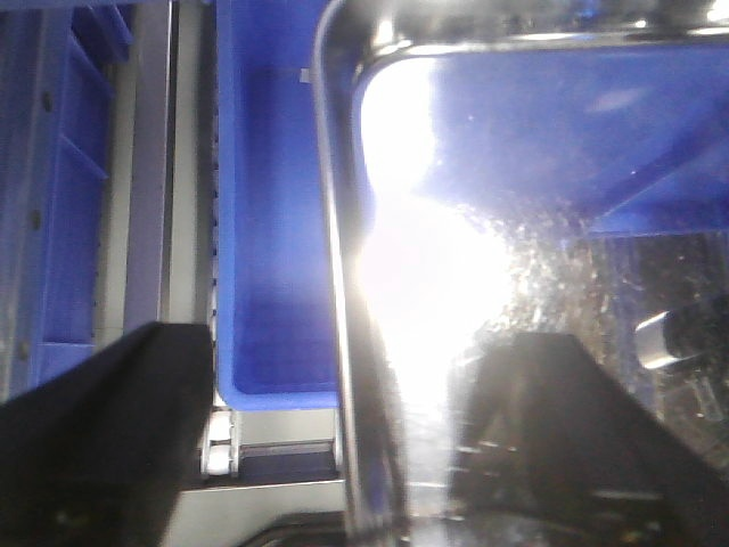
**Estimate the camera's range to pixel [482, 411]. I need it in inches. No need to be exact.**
It's 5 in away.

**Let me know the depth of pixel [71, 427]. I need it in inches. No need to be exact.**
About 3 in.

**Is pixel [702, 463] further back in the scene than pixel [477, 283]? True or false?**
false

